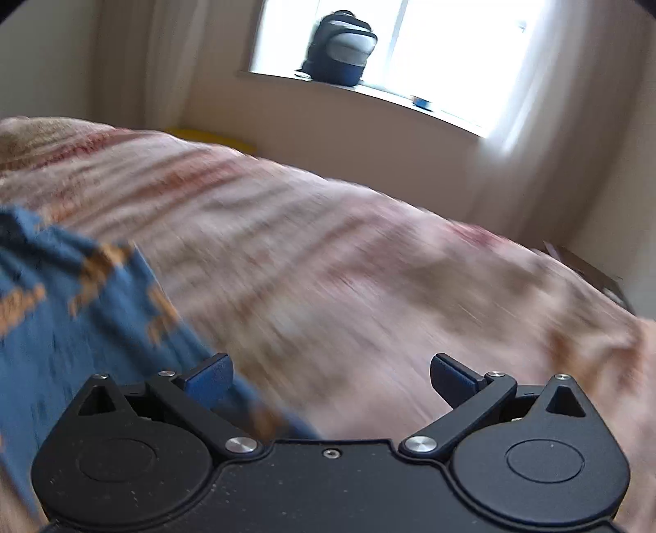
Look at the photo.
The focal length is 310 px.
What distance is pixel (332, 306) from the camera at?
238 millimetres

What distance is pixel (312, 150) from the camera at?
1472 millimetres

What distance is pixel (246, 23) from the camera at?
1129 millimetres

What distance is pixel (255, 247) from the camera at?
276 millimetres

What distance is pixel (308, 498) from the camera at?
40 millimetres

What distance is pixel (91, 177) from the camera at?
306 millimetres

